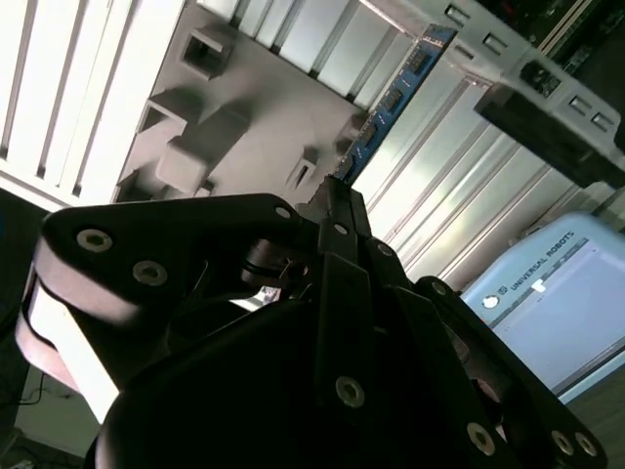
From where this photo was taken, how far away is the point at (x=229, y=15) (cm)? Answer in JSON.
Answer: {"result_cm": 32.5}
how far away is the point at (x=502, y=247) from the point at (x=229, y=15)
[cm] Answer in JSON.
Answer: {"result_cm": 35.3}
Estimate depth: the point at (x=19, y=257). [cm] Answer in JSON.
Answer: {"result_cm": 147.6}
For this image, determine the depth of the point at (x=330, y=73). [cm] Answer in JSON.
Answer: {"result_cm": 34.3}
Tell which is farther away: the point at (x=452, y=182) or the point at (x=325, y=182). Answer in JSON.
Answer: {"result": "point at (x=452, y=182)"}
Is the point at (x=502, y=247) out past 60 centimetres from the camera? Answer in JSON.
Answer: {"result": false}
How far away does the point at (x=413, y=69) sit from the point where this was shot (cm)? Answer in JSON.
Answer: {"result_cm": 17.1}
